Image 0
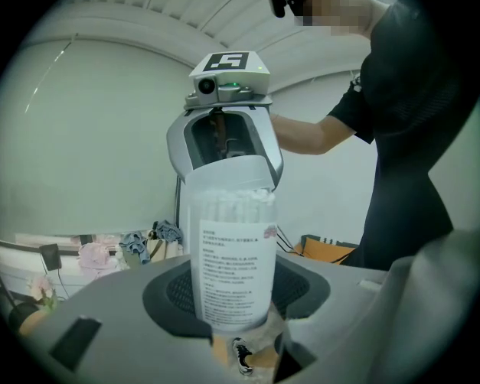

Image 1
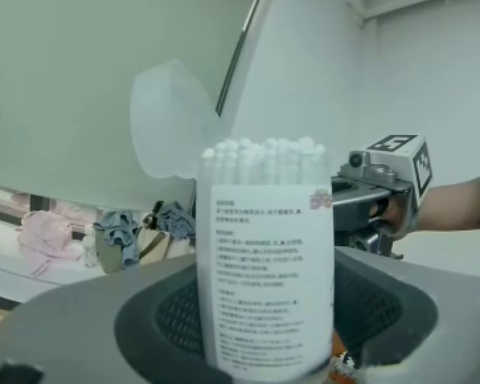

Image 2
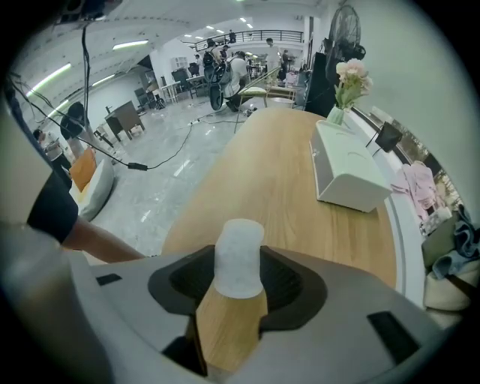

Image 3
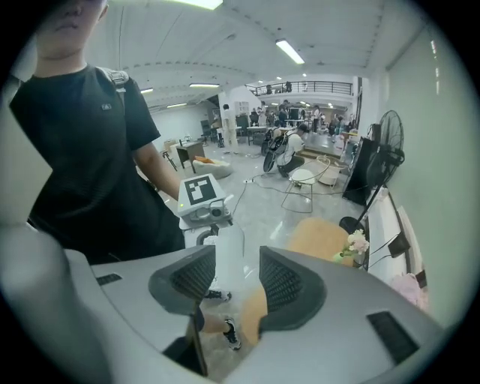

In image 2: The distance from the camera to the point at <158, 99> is 123.1 inches.
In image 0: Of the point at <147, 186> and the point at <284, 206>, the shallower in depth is the point at <147, 186>.
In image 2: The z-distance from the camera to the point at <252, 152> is 12.6 inches.
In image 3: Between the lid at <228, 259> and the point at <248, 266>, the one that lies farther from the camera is the point at <248, 266>.
